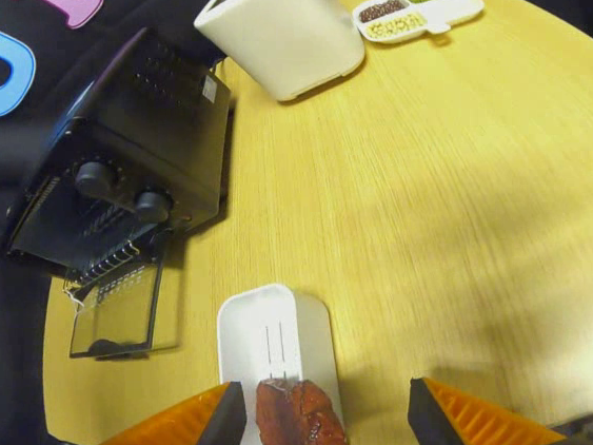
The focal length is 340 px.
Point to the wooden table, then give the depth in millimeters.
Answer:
(511,202), 198 millimeters

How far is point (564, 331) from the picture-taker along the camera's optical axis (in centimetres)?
14.7

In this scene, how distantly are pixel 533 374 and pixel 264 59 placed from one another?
0.376 m

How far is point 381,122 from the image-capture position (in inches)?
11.49

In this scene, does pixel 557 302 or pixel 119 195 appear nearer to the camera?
pixel 557 302

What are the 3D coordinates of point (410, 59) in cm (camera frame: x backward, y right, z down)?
(-30.6, 11.2, -19.6)

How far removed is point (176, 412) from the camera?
106 mm

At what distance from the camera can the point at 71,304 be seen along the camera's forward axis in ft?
1.898

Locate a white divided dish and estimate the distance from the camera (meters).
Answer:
[417,11], 0.302 meters

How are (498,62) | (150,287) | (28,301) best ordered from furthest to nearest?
(28,301) > (150,287) > (498,62)

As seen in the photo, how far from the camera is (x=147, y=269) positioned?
0.408m

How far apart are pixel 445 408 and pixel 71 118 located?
33.3 cm

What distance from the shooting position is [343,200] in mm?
281

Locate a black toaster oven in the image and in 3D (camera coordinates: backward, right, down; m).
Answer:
(130, 156), at (-0.271, -0.145, -0.068)

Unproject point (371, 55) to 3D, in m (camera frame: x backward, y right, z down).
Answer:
(-0.341, 0.080, -0.218)

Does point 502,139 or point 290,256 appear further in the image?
point 290,256

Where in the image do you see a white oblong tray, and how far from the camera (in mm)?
[276, 336], 246 mm

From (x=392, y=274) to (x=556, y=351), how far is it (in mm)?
128

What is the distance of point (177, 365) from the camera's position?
1.054 feet

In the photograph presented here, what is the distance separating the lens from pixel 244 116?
0.429 metres

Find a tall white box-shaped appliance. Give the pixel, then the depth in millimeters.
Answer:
(283, 24), 273 millimeters

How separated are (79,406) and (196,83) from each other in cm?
63.4
